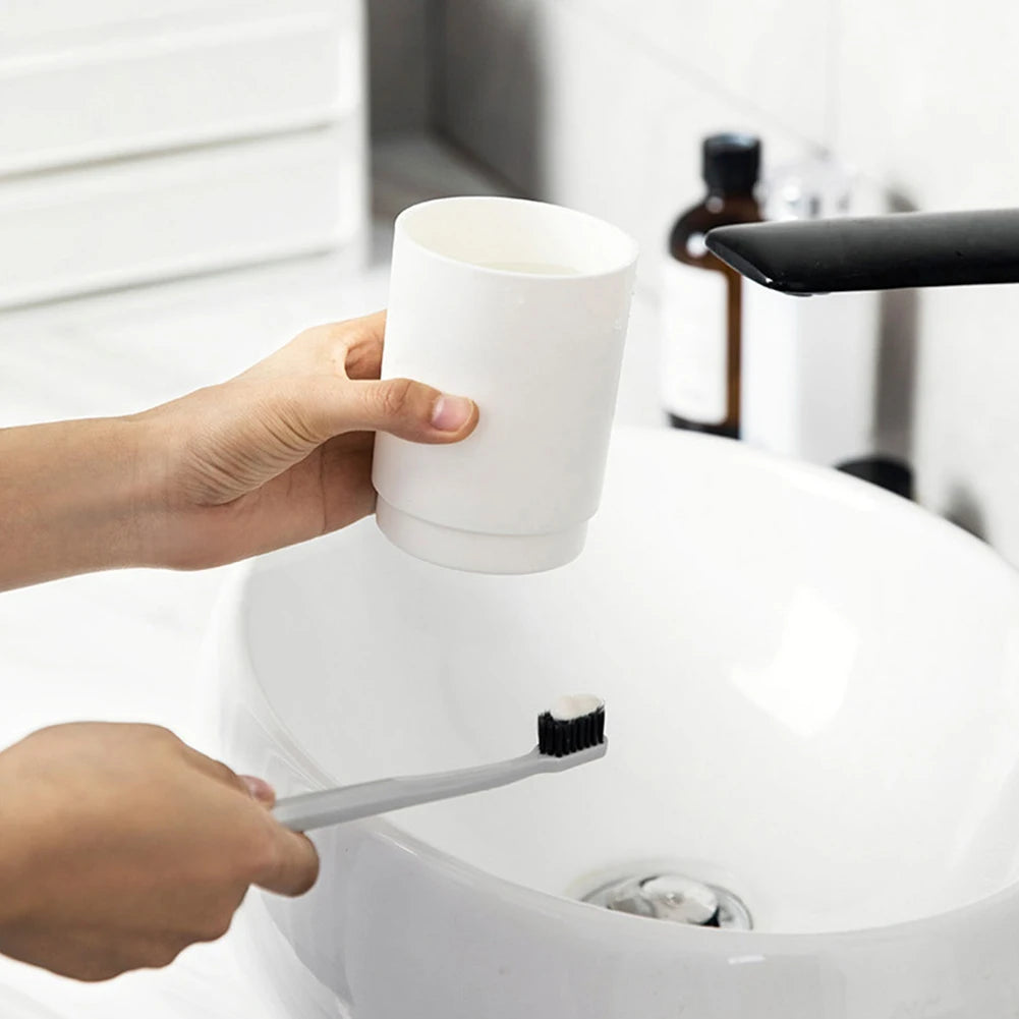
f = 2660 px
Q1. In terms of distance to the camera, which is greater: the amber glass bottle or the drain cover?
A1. amber glass bottle

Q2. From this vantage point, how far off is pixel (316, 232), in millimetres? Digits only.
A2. 1588

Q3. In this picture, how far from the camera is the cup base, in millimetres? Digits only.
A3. 869

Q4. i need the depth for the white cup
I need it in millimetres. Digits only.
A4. 832

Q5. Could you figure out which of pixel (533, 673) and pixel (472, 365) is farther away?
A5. pixel (533, 673)

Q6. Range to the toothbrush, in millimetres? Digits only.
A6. 785

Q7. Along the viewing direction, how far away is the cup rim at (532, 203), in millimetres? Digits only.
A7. 874

